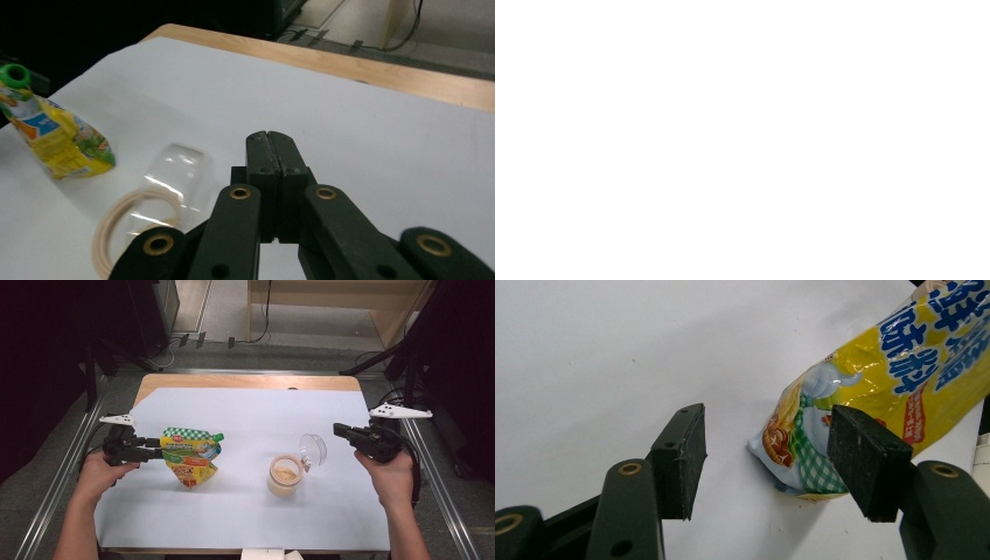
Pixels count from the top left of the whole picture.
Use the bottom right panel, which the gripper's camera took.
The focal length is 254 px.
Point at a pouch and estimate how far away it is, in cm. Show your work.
Location: (870, 385)
Endpoints: (851, 341), (929, 446)
Apparent size = √((929 - 851)² + (446 - 341)²) = 131 px
True size ≈ 7.0 cm
Distance = focal length · true size / apparent size = 254 · 7.0 / 131 = 13.6 cm
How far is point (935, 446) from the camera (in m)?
0.300
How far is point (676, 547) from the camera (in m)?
0.153
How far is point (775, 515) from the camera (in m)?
0.186
